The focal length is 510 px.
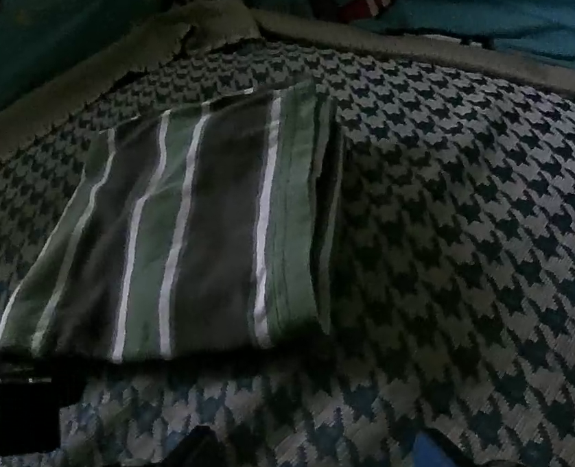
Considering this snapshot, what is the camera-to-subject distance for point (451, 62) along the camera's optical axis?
0.42 meters

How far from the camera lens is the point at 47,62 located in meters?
0.49

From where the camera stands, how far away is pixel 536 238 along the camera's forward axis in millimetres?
248

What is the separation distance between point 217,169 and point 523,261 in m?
0.17

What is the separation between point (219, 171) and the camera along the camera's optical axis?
0.933 feet

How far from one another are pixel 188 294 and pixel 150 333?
2.5 cm

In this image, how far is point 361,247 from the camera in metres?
0.26

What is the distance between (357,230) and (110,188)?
15.7cm

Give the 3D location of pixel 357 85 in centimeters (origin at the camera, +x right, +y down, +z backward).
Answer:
(5.6, -12.4, -41.1)

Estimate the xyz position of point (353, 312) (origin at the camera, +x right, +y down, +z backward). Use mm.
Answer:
(30, 36, -233)

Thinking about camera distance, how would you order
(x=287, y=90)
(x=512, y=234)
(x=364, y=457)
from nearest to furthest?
(x=364, y=457)
(x=512, y=234)
(x=287, y=90)

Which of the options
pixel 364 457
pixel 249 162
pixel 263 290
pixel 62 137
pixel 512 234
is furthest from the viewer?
pixel 62 137

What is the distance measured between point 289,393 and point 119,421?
78mm

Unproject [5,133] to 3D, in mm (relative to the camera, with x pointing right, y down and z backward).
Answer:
(-283, -111, -457)

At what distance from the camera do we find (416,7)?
461 millimetres

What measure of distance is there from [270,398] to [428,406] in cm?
6.5

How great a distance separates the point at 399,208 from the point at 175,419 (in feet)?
0.53

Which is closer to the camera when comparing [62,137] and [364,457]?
[364,457]

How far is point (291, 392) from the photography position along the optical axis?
20.4 cm

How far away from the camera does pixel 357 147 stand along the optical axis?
1.131 ft

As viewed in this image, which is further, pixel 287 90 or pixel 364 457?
pixel 287 90

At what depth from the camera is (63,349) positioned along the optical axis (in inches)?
9.12

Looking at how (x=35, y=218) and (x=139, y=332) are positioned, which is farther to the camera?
(x=35, y=218)
